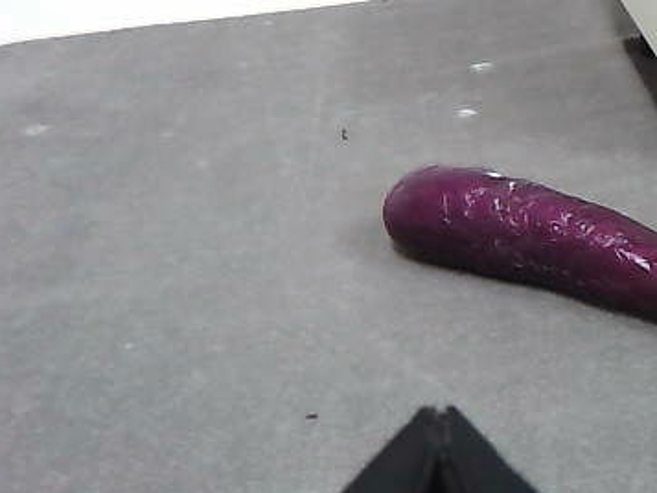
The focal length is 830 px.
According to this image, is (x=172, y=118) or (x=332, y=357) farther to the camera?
(x=172, y=118)

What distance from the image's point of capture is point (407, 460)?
10.7 cm

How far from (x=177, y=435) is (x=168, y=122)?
1.003 feet

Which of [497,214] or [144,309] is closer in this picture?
[497,214]

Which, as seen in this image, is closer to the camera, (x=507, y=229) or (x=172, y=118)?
(x=507, y=229)

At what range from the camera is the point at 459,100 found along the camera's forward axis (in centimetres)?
53.0

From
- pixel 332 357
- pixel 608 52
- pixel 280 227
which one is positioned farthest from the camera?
pixel 608 52

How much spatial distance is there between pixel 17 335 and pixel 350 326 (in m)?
0.149

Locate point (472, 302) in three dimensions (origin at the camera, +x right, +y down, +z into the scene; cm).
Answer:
(6.0, 2.4, 34.9)

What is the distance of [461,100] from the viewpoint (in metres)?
0.530

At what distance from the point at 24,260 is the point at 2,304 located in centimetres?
3.8

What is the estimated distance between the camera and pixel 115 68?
0.683 m

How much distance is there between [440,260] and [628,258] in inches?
3.56

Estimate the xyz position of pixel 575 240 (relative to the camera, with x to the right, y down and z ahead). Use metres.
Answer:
(0.097, -0.003, 0.320)

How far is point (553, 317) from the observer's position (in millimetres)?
330

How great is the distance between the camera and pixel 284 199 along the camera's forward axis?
456 millimetres

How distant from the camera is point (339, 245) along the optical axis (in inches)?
15.97

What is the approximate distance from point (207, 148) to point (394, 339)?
23.8 cm

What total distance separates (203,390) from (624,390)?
160 millimetres

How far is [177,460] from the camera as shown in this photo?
0.993 ft

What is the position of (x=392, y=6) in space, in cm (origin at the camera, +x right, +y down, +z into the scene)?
(5.5, -20.6, 72.0)

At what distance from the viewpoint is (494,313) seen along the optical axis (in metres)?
0.339

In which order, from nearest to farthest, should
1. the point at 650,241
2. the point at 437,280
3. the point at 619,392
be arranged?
the point at 619,392 → the point at 650,241 → the point at 437,280
